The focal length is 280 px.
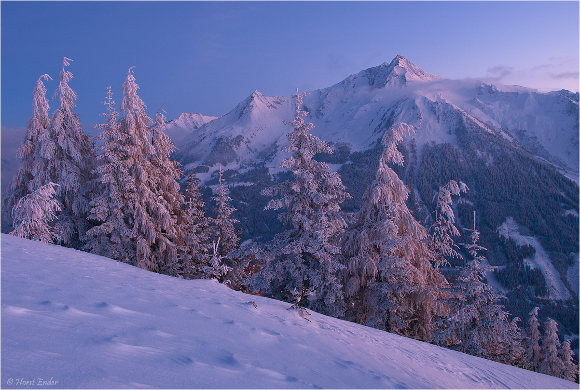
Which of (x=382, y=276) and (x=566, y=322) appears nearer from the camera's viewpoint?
(x=382, y=276)

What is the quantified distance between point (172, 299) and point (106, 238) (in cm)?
1021

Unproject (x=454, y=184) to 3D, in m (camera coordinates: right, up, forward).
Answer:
(6.43, 0.42, 11.12)

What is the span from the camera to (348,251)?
11.8 metres

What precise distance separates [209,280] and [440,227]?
999cm

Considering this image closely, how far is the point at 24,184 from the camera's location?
14.4m

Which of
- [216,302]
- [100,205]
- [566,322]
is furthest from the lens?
[566,322]

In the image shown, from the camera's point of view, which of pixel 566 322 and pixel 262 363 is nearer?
pixel 262 363

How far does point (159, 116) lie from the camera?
15.1 metres

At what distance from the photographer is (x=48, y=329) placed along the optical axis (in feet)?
9.77

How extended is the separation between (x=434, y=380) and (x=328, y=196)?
266 inches

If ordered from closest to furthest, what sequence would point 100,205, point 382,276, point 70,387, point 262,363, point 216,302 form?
point 70,387 → point 262,363 → point 216,302 → point 382,276 → point 100,205

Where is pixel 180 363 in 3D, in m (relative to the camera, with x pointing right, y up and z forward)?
(-1.11, -1.71, 2.89)

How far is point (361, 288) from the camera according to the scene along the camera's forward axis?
472 inches

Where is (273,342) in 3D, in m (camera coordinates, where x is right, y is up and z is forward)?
(-0.26, -2.29, 4.41)

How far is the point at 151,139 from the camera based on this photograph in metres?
15.3

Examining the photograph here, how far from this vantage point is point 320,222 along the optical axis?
9.70m

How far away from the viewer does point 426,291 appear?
1047 cm

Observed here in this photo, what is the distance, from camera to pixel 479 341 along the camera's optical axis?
29.7ft

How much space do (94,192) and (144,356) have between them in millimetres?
14610

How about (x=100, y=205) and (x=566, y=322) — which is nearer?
(x=100, y=205)

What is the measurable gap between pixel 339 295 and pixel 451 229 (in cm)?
546

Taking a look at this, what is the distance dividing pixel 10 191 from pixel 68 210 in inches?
122
